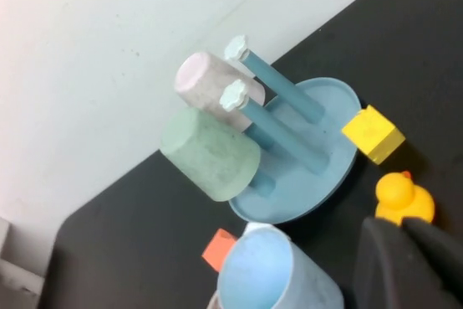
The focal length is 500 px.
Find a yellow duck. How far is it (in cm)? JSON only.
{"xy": [402, 199], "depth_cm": 34.9}
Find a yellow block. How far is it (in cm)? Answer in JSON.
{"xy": [374, 135], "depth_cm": 39.7}
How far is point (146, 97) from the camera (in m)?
0.669
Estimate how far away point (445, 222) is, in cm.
34.6
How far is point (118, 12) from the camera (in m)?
0.584
